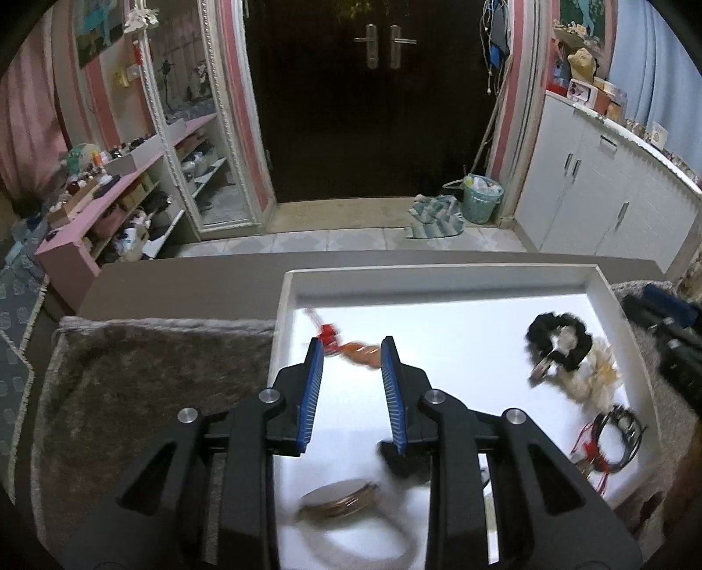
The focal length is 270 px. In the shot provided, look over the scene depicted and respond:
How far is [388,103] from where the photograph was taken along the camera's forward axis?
4.234ft

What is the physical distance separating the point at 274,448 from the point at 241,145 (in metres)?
1.457

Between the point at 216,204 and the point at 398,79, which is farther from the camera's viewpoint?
the point at 216,204

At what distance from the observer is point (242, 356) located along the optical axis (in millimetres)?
201

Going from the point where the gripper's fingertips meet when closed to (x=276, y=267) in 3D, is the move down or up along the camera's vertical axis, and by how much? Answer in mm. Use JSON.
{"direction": "up", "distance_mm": 48}

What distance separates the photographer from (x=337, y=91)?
1.238 metres

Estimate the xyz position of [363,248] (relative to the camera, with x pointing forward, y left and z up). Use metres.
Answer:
(1.441, -0.069, 0.168)

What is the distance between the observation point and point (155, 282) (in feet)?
0.864

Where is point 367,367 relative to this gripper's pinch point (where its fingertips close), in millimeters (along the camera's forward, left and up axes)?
(64, -13, -30)

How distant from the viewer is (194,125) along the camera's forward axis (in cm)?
138.7

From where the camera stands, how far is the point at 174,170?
115.7 cm

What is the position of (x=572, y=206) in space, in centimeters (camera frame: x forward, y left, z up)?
(92.4, -105.2, 34.6)

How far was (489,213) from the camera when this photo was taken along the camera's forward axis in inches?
59.18

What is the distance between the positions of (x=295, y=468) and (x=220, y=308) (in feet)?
0.522

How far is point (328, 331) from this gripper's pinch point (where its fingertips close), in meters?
0.073

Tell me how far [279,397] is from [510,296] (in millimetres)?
238

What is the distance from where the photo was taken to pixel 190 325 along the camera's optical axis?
0.218 m

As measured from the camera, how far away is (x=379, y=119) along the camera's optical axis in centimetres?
136.7

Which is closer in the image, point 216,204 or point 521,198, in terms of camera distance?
point 521,198

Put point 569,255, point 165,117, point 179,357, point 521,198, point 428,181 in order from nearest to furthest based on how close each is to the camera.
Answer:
1. point 179,357
2. point 569,255
3. point 165,117
4. point 521,198
5. point 428,181

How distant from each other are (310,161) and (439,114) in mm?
843

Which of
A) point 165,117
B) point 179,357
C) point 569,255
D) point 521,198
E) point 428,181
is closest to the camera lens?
point 179,357

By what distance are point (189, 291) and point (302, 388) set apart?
23.1 cm

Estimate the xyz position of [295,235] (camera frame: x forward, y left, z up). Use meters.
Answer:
(1.529, 0.317, 0.258)

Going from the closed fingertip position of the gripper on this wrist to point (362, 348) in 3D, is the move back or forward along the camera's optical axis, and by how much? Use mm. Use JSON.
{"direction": "forward", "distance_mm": 69}

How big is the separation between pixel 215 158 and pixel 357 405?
7.094 feet

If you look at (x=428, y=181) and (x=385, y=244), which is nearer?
(x=385, y=244)
